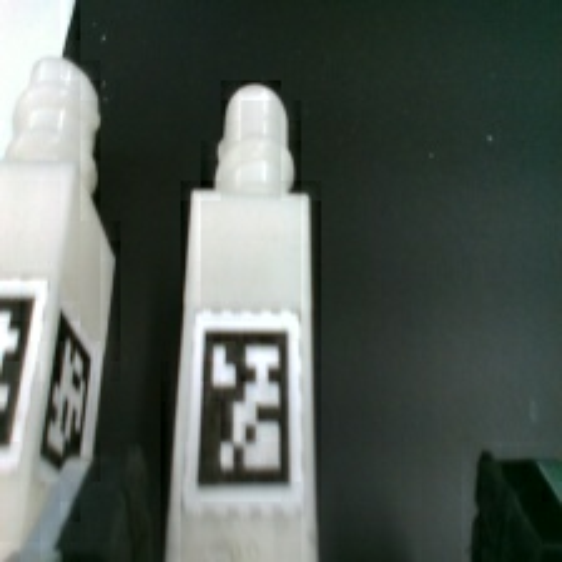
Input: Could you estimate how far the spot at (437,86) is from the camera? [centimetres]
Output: ~15.5 cm
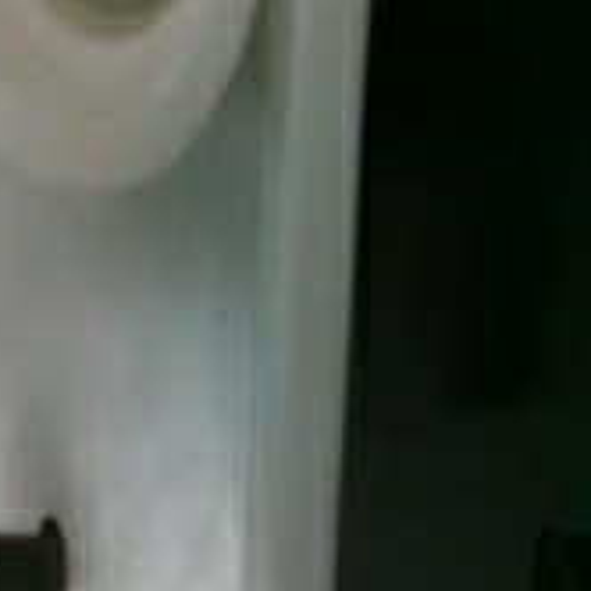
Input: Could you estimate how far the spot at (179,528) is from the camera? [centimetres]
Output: ~10.9 cm
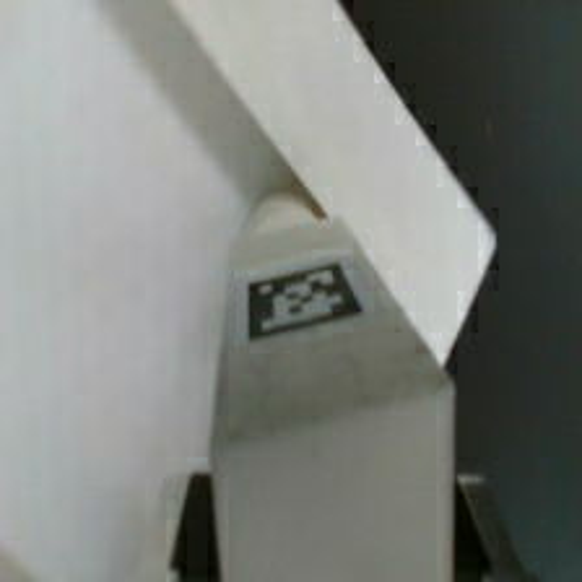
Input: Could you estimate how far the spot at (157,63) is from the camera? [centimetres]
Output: ~13.1 cm
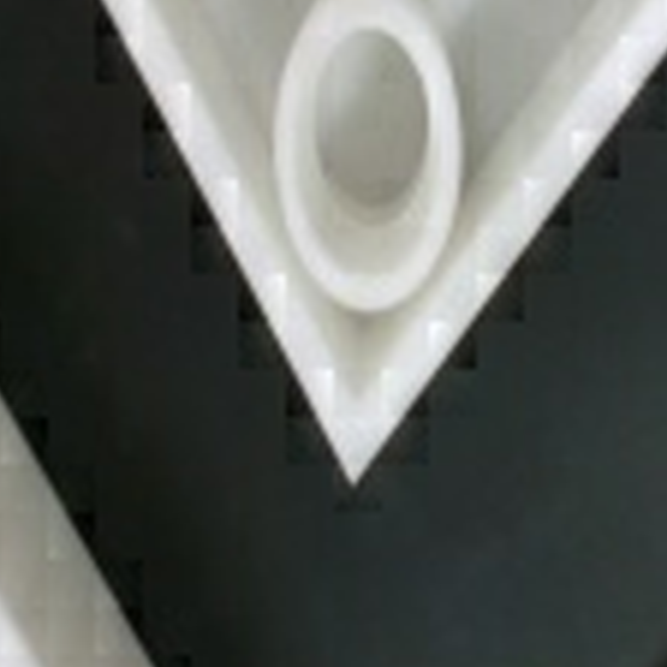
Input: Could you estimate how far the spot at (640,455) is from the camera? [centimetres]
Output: ~20.0 cm
